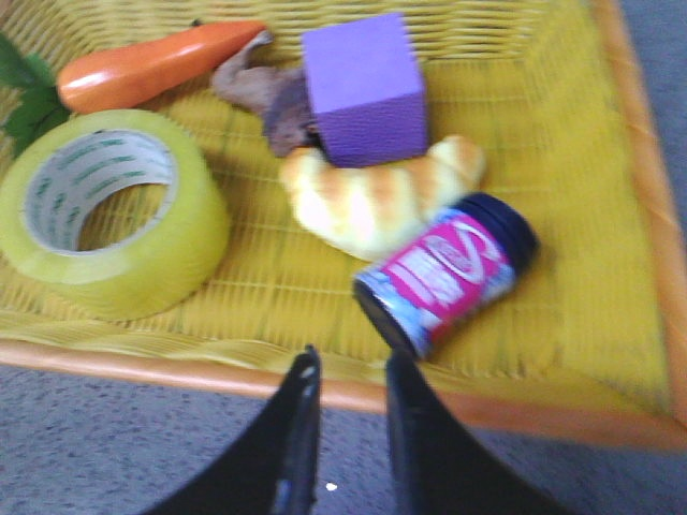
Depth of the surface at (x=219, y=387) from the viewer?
Roughly 20.2 cm.
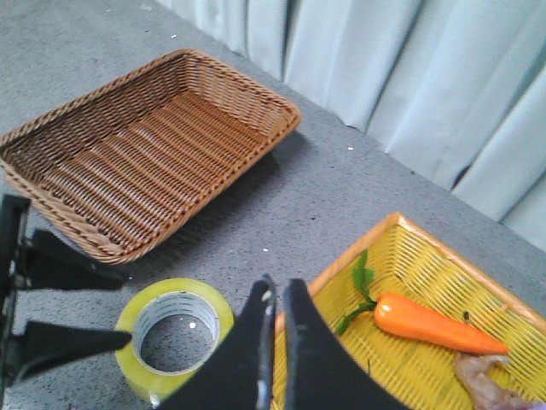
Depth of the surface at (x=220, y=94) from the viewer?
Roughly 65.0 cm.
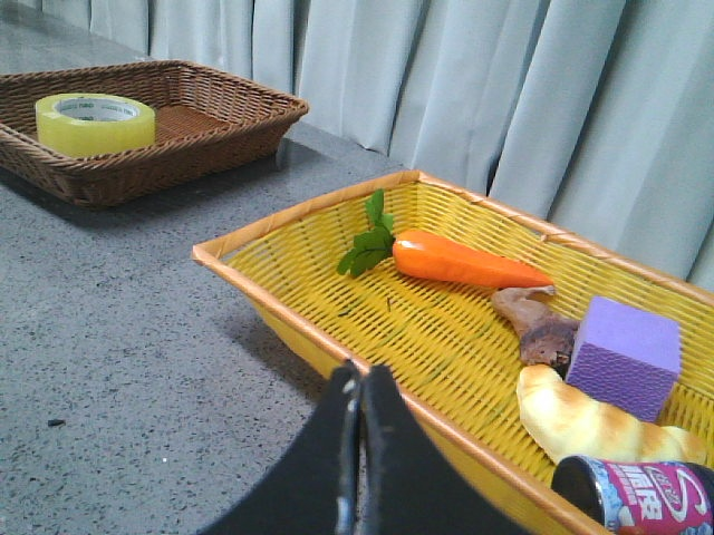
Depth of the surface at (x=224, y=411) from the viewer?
Roughly 33.6 cm.
